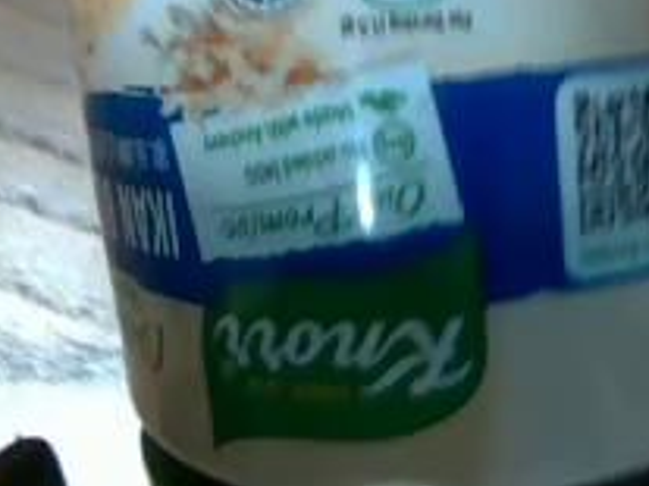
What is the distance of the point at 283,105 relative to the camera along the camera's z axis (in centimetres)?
7.3

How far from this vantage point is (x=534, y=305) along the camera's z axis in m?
0.076

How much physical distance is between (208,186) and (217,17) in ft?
0.041

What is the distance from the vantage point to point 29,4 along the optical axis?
138 millimetres

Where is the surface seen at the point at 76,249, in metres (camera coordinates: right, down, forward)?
(-0.033, 0.000, 0.146)

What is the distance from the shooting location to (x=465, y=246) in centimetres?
7.4

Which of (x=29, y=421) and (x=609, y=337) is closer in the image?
(x=609, y=337)

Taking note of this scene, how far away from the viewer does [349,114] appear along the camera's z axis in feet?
0.238

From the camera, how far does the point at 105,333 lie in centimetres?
14.9

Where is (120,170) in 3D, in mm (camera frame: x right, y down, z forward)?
(-16, -6, 82)

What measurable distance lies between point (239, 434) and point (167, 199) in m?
0.019

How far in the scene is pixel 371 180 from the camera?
0.241 ft

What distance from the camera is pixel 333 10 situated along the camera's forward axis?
71 millimetres

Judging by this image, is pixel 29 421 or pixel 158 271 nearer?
pixel 158 271

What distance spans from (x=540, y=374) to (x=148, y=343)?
32 mm

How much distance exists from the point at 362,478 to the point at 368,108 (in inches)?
1.12

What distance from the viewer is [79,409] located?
0.499 feet

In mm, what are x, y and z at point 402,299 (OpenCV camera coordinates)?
(6, 4, 76)

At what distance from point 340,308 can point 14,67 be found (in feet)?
0.267
